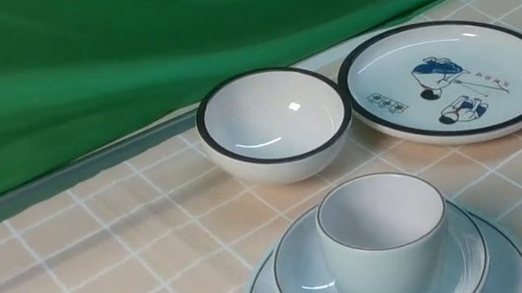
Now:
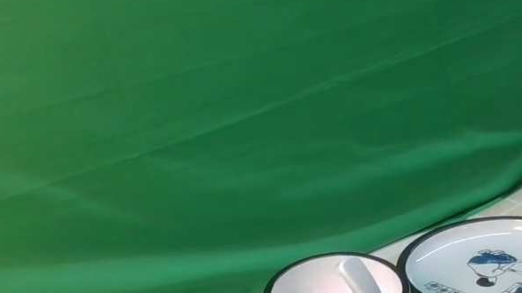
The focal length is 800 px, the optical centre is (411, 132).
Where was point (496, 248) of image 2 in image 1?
[442, 55]
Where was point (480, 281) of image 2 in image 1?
[424, 93]
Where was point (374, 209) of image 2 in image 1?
[313, 9]
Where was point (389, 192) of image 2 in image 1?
out of view
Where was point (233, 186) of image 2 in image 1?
out of view
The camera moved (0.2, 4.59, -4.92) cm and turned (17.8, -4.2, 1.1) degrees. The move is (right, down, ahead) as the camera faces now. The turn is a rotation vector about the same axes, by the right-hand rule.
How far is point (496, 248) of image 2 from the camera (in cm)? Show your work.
Same point in image 1: (442, 55)
Lens distortion: small
Without the rotation = (442, 55) rotated by (-17.8, 4.2, -1.1) degrees = (504, 306)
Disparity in y = 306 − 248 = 58 px
Pixels from centre = 306 − 132 = 174 px
Depth = (focal length × move down − pixels from centre × move ahead) ÷ disparity = (800 × 4.59 − 174 × (-4.92)) ÷ 58 = (3672 − (-856.08)) ÷ 58 = 4528.08 ÷ 58 = 78.1 cm
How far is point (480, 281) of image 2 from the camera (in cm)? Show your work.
Same point in image 1: (424, 93)
Lens distortion: small
Without the rotation = (424, 93) rotated by (-17.8, 4.2, -1.1) degrees = (486, 346)
Disparity in y = 346 − 281 = 65 px
Pixels from centre = 346 − 132 = 214 px
Depth = (focal length × move down − pixels from centre × move ahead) ÷ disparity = (800 × 4.59 − 214 × (-4.92)) ÷ 65 = (3672 − (-1052.88)) ÷ 65 = 4724.88 ÷ 65 = 72.7 cm
